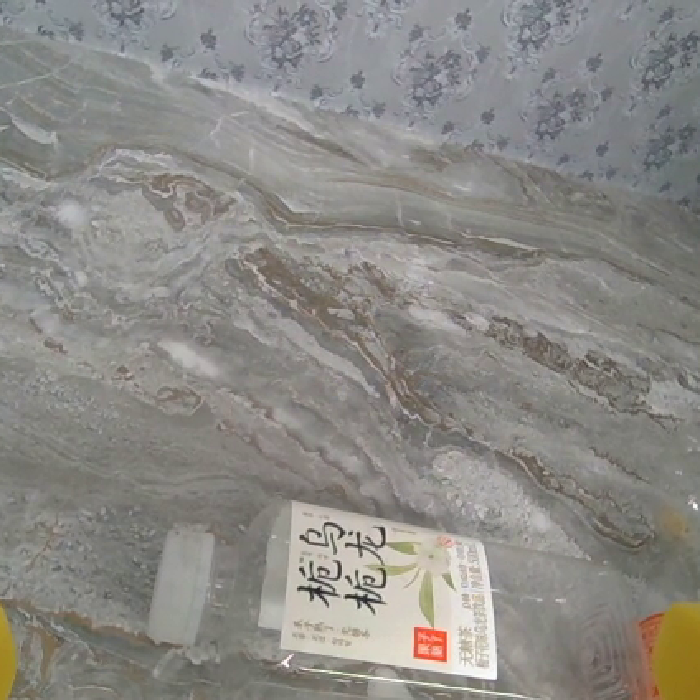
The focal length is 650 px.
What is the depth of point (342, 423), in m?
0.333
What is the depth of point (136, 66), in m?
0.445
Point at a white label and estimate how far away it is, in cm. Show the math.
Pixel: (387, 593)
Edge pixels: (287, 575), (491, 606)
Span in the image = √((491 − 287)² + (606 − 575)²) = 206 px
Real span ≈ 7.9 cm
Depth = focal length × real span ÷ span in the image = 650 × 7.9 ÷ 206 = 24.9 cm
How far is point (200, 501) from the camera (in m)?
0.285
